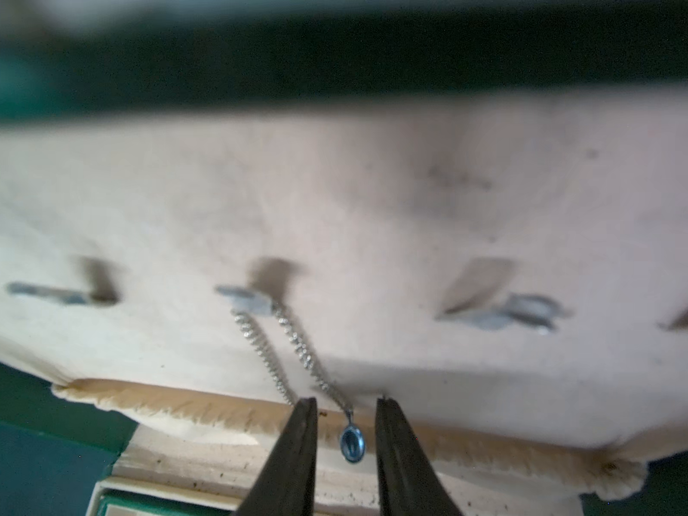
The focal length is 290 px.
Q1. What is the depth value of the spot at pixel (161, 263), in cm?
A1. 6.5 centimeters

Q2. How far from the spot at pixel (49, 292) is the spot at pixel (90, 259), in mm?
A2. 27 millimeters

